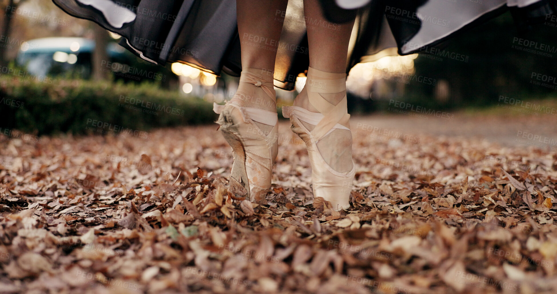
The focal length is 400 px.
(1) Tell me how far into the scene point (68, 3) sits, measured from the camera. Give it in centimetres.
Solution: 82.4 centimetres
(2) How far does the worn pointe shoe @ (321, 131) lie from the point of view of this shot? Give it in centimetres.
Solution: 69.3 centimetres
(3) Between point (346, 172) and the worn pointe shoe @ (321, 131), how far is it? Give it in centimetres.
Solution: 8.6 centimetres
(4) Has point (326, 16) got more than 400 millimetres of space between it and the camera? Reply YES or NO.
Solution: YES
